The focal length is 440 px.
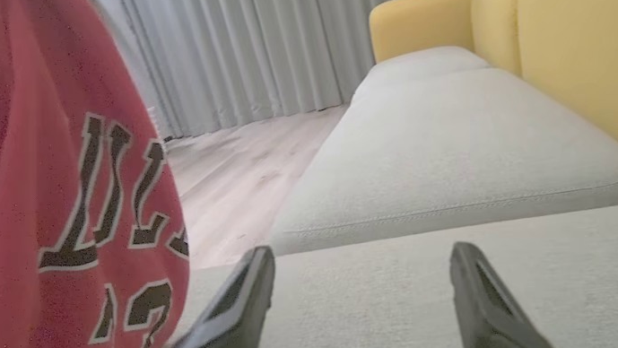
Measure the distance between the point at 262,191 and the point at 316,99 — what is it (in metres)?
2.020

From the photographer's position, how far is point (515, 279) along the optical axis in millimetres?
306

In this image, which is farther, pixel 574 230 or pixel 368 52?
pixel 368 52

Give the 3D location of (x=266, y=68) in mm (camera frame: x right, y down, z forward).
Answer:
(-345, -883, 3921)

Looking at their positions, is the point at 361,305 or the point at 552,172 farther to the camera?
the point at 552,172

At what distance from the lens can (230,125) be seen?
4.153 m

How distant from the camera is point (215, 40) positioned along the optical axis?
3.940 m

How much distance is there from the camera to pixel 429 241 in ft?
1.360

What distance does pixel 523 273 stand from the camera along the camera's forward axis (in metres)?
0.311

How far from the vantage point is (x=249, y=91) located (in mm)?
4017

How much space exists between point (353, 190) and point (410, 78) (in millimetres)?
1085

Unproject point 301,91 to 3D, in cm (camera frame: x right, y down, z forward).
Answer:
(-5.2, -69.7, 391.9)

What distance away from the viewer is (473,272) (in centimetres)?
9.0

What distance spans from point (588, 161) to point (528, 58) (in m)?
0.879

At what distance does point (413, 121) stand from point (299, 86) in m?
3.061

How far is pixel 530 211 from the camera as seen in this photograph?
0.536 metres

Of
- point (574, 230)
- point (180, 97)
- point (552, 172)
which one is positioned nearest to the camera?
point (574, 230)

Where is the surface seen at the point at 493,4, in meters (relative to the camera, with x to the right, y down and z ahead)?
(0.745, -0.685, 1.785)

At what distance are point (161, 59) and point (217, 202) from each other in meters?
2.436

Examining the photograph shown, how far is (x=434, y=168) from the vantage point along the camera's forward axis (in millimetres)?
647

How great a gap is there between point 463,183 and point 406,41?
234.1 centimetres

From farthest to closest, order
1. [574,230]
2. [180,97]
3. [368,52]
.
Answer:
[180,97] > [368,52] > [574,230]

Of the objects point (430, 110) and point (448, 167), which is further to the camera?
point (430, 110)
